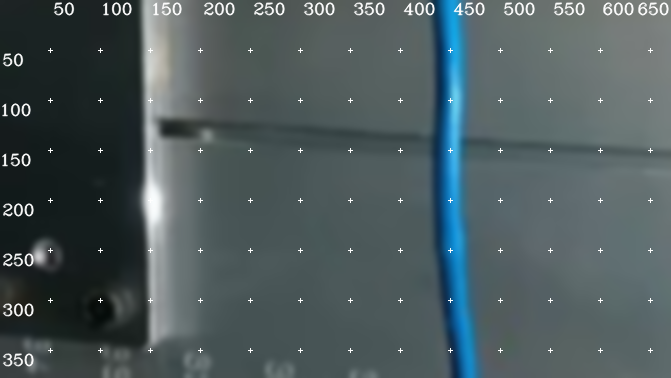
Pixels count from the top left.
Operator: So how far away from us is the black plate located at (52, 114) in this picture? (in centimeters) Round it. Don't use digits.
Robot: Twenty-seven centimetres.
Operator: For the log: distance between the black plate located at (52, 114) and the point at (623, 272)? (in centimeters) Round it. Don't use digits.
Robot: Thirteen centimetres.
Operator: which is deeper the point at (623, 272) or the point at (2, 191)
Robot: The point at (2, 191).
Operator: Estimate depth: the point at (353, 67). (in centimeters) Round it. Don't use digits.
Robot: Twenty-five centimetres.
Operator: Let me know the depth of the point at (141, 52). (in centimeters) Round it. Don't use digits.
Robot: Twenty-six centimetres.
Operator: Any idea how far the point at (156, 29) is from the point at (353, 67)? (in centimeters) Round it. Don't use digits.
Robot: Four centimetres.
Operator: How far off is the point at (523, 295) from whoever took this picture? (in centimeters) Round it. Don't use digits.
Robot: Twenty-four centimetres.
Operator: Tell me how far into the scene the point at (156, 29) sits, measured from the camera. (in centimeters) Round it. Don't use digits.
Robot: Twenty-six centimetres.
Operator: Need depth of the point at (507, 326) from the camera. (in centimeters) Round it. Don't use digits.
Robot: Twenty-four centimetres.
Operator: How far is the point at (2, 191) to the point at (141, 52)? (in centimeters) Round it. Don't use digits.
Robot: Five centimetres.
